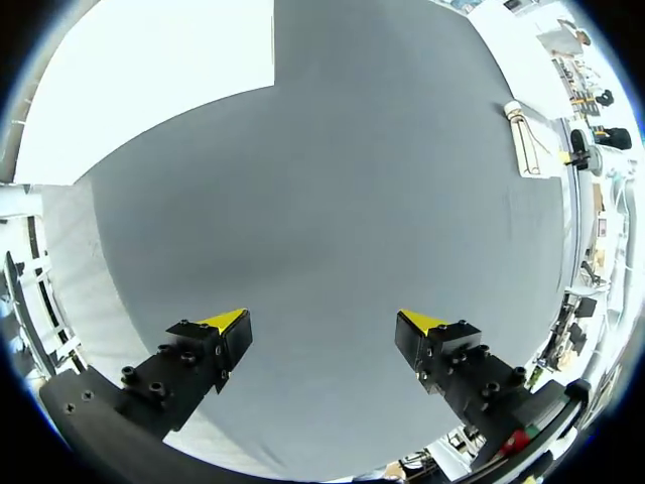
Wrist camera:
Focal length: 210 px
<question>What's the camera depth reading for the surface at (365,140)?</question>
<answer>0.234 meters, roughly.</answer>
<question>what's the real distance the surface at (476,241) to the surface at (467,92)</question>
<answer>Approximately 0.280 meters.</answer>
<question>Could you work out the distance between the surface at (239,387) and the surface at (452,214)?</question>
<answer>0.408 meters or so.</answer>
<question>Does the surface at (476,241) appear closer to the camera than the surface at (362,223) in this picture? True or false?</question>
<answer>false</answer>
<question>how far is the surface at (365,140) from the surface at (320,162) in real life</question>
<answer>It comes to 0.063 meters.</answer>
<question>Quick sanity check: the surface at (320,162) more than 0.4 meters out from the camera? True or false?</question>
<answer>false</answer>
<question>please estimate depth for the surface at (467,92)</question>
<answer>Approximately 0.254 meters.</answer>
